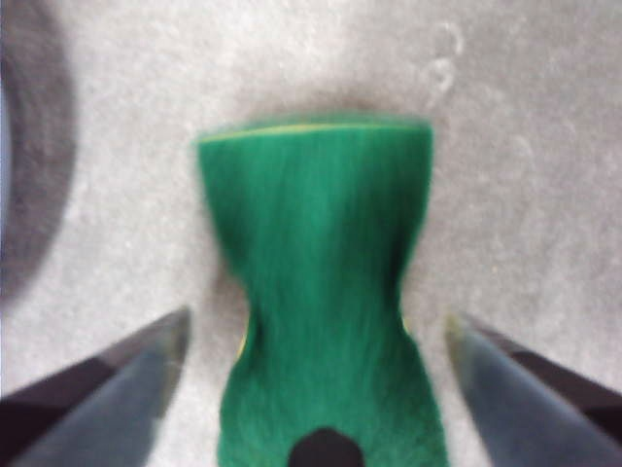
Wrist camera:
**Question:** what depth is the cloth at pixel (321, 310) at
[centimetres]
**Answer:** 11.9 cm

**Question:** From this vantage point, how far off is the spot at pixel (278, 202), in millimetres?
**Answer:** 116 mm

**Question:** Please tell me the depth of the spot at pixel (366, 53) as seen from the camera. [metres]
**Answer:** 0.151 m

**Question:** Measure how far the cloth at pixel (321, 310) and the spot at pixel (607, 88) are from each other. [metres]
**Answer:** 0.124 m

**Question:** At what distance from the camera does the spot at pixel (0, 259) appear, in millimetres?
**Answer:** 157 mm

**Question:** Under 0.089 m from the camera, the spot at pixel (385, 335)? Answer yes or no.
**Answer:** No

